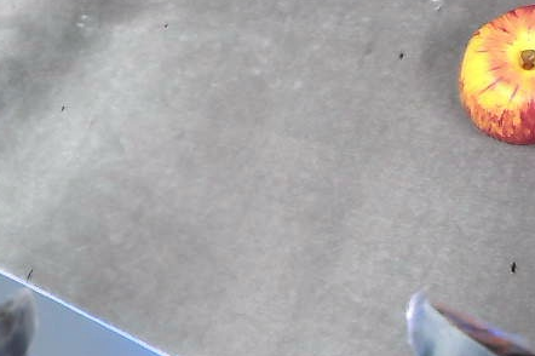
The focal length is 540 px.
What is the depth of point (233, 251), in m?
0.382
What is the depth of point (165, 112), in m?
0.458
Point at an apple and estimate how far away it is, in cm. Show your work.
Position in the image: (530, 74)
Opposite edges: (531, 5), (531, 143)
Span in pixels = 143 - 5 = 138 px
Real span ≈ 7.4 cm
Depth = focal length * real span / span in pixels = 540 * 7.4 / 138 = 29.0 cm
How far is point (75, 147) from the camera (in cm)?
48.6
